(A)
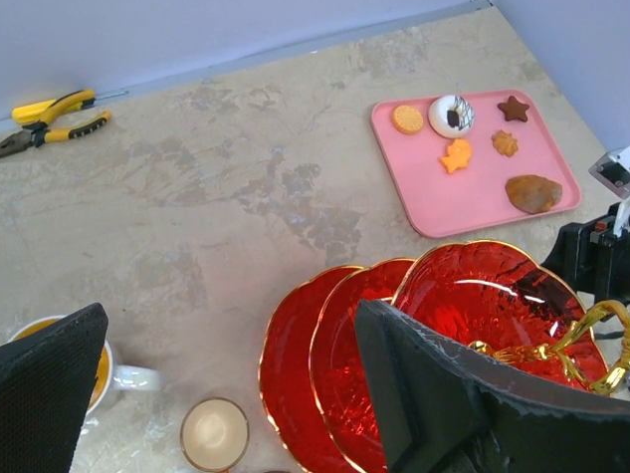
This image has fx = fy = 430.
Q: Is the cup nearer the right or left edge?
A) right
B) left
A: B)
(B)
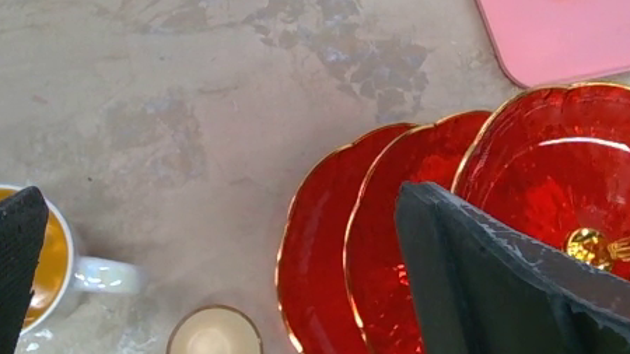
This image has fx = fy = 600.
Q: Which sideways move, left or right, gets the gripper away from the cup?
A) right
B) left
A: A)
